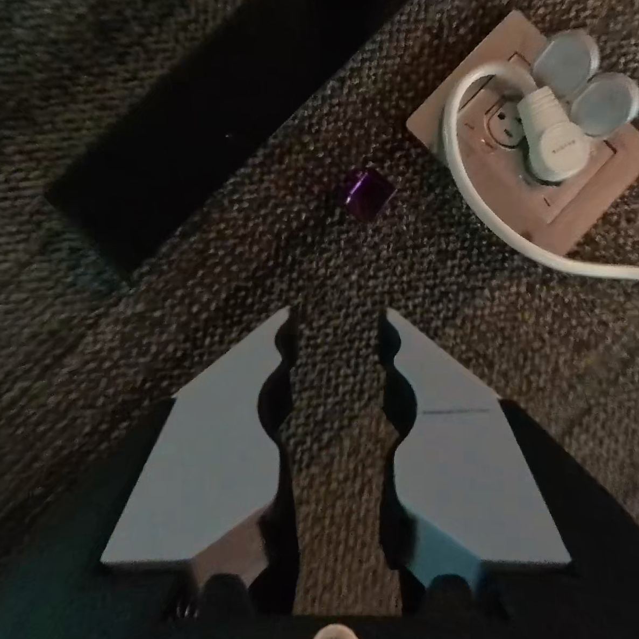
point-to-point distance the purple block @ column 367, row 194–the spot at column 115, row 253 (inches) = 7
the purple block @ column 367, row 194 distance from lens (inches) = 13
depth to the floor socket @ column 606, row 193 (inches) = 13
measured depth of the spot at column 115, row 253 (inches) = 13
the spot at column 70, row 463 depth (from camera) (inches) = 12
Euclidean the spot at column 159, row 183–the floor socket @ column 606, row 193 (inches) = 13
